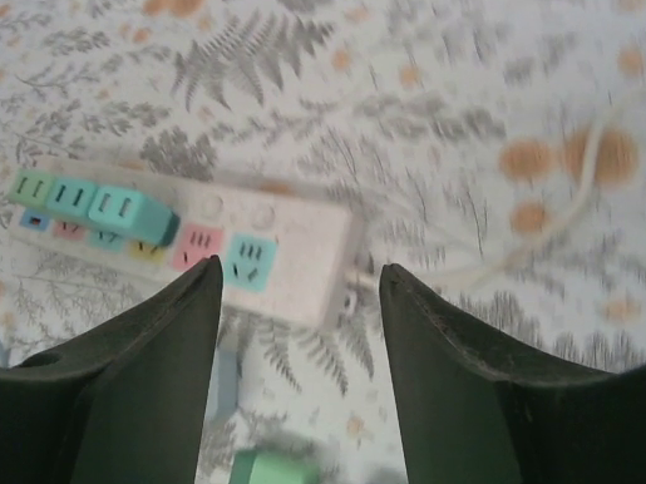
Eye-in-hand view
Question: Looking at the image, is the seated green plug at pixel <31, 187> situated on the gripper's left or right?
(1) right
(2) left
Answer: (2) left

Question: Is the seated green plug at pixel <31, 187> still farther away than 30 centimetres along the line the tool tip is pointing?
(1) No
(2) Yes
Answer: (1) No

